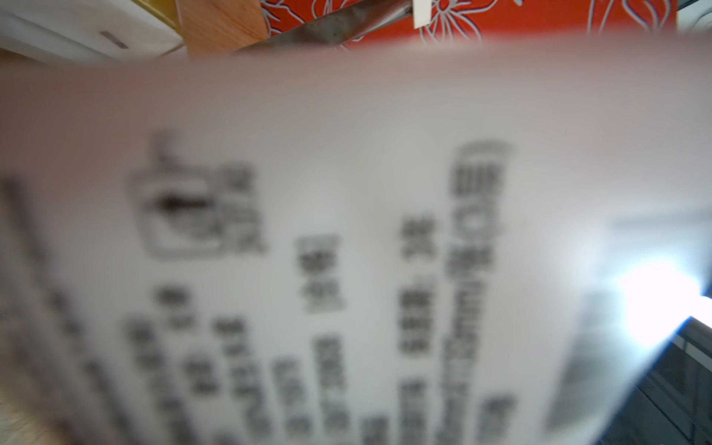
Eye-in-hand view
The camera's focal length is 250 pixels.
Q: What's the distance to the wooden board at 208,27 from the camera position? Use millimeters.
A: 443
